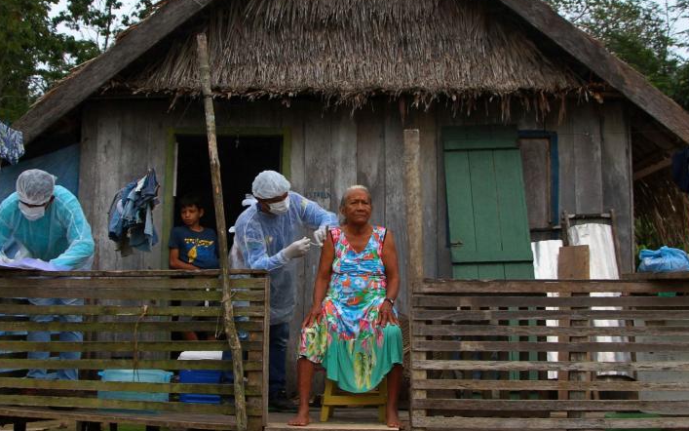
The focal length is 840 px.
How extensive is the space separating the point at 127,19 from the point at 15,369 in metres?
13.5

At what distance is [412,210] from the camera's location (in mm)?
5229

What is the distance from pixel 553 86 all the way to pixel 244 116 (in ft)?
8.60

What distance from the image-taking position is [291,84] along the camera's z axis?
6.88m

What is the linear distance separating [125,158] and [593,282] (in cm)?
408

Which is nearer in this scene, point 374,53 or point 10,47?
point 374,53

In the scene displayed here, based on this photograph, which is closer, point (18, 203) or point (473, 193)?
point (18, 203)

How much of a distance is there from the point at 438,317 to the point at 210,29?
342cm

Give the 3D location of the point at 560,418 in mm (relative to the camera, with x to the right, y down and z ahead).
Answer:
(1384, 1299, 5326)

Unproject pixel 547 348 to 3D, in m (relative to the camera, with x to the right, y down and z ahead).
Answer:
(1.28, 0.84, 5.24)

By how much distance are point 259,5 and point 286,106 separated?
0.89 m

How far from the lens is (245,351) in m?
5.32

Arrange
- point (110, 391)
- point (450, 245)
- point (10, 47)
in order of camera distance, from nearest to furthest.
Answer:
point (110, 391), point (450, 245), point (10, 47)

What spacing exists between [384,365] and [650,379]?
6.04ft

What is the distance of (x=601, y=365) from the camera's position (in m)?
5.31

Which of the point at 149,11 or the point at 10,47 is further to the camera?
the point at 10,47

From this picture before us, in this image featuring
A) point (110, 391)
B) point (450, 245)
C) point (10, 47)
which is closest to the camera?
point (110, 391)

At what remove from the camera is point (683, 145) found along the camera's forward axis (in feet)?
24.1

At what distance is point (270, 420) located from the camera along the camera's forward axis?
5554mm

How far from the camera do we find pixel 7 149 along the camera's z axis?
616 centimetres

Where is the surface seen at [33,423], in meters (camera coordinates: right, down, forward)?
(-4.38, 2.93, 11.83)

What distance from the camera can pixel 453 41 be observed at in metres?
7.14

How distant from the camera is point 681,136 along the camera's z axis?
21.5 feet
